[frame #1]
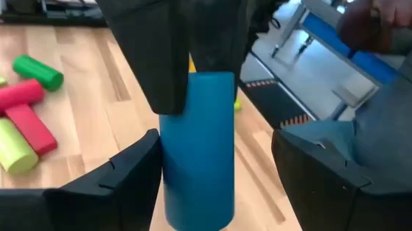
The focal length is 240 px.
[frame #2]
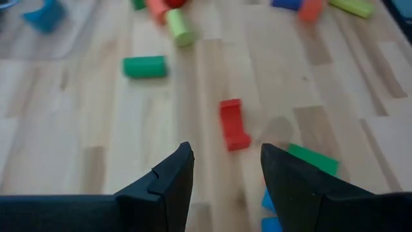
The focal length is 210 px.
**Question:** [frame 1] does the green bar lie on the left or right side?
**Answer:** left

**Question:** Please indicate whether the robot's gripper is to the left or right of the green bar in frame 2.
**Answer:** left

